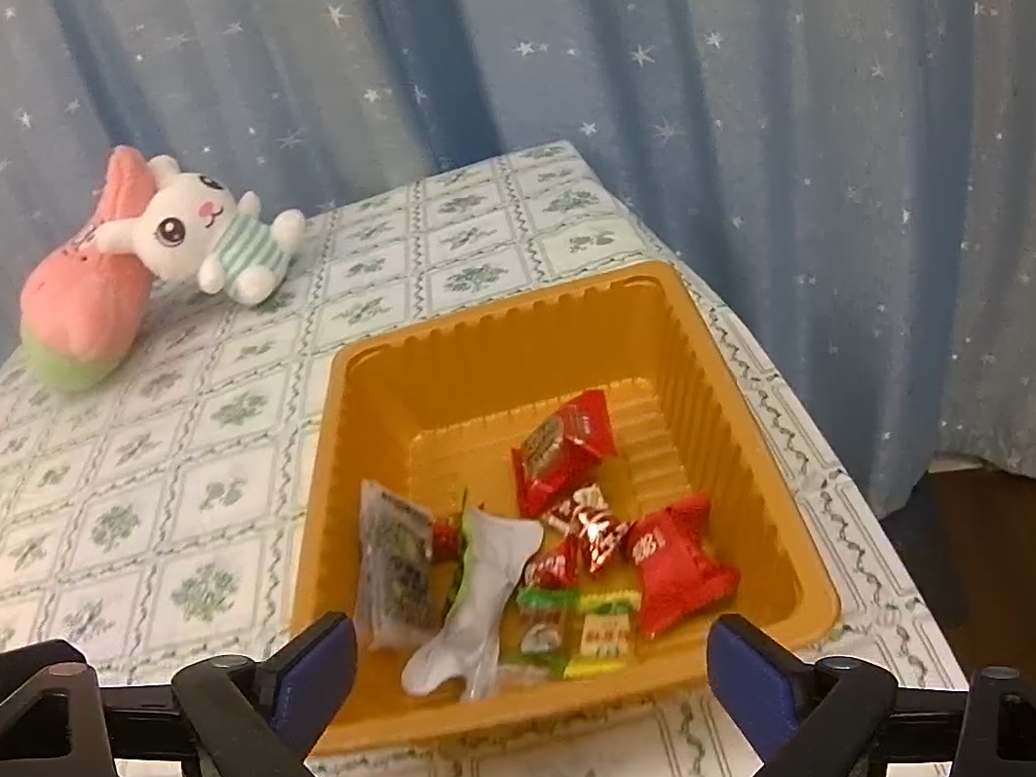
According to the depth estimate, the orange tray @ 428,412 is 18 inches from the camera.
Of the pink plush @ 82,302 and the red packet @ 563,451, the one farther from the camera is the pink plush.
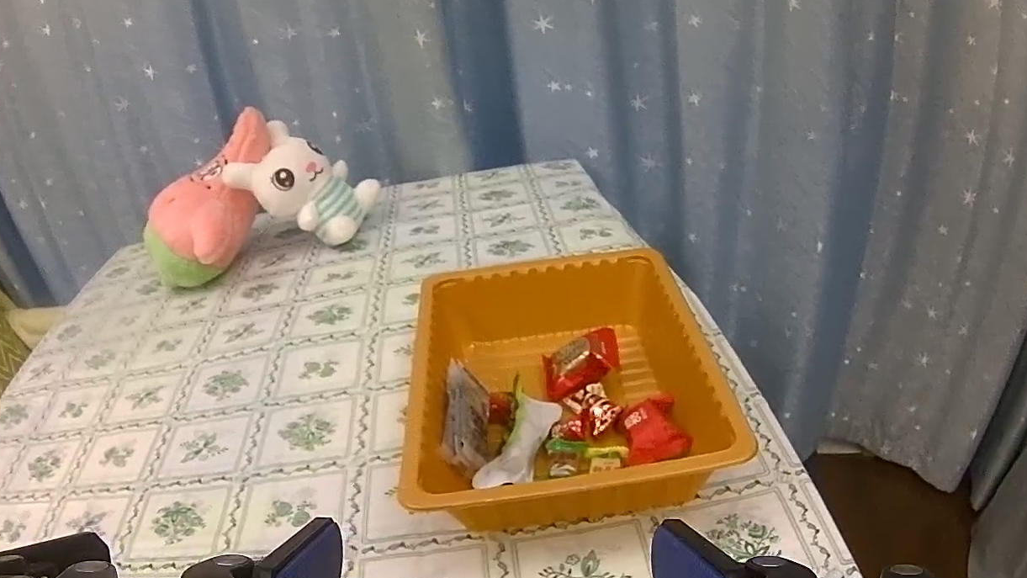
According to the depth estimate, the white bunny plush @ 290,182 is 29 inches from the camera.
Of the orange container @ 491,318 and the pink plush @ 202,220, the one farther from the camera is the pink plush.
